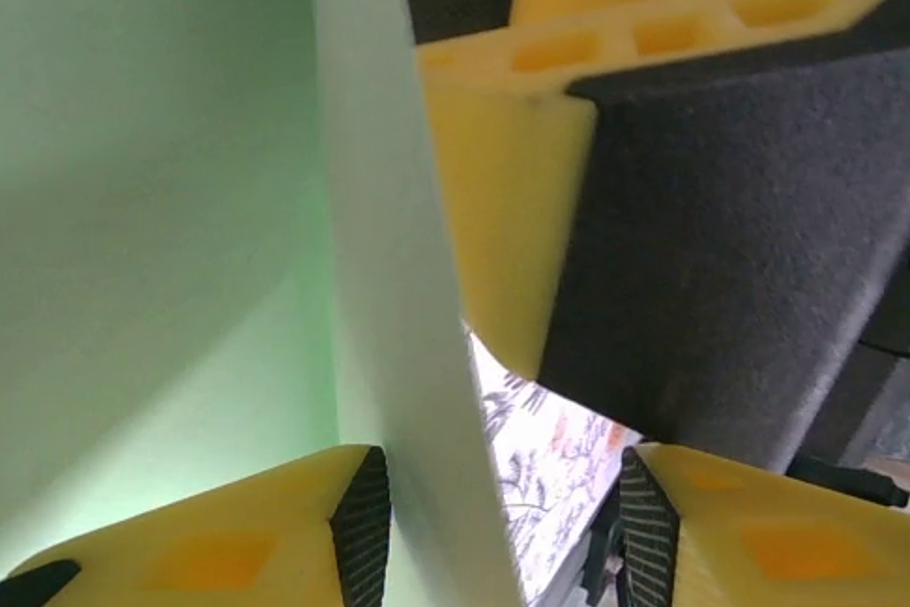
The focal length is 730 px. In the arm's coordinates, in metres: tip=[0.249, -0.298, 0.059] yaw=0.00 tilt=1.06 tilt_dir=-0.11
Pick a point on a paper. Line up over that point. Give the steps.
Paper: pixel (75, 132)
Where the gripper would land: (375, 414)
Offset right in the image: about -0.015 m
Offset up in the image: about 0.045 m
Image right, in the arm's axes = (cos(yaw), sin(yaw)) = (cos(0.00), sin(0.00)) = (1.000, 0.000)
Image up, in the arm's axes = (-sin(yaw), cos(yaw)) = (0.000, 1.000)
Move = offset right * image right + offset up * image up = -0.015 * (1.000, 0.000) + 0.045 * (0.000, 1.000) = (-0.015, 0.045) m
Target = tip + move = (0.249, -0.298) + (-0.015, 0.045) = (0.234, -0.253) m
Distance to move = sqrt((-0.015)^2 + 0.045^2) = 0.047 m
Lined up already (within 0.02 m)? 0.047 >= 0.02, so no
